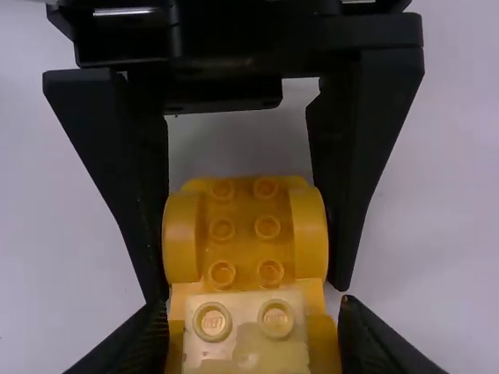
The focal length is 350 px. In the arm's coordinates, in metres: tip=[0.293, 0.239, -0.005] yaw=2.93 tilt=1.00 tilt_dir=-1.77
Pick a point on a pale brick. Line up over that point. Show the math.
Pale brick: at (245, 345)
Spot straight below the gripper: (251, 316)
Error right in the image: about -0.001 m
Error up in the image: about -0.007 m
Image right, in the arm's axes = (cos(yaw), sin(yaw)) = (cos(2.93), sin(2.93)) = (-0.978, 0.210)
Image up, in the arm's axes = (-sin(yaw), cos(yaw)) = (-0.210, -0.978)
Move = error right * image right + error up * image up = -0.001 * (-0.978, 0.210) + (-0.007) * (-0.210, -0.978) = (0.002, 0.007) m
New position = tip + move = (0.293, 0.239) + (0.002, 0.007) = (0.295, 0.246) m
Length of the move = sqrt(0.002^2 + 0.007^2) = 0.007 m
Lined up before the move (within 0.02 m)? 0.007 < 0.02, so yes
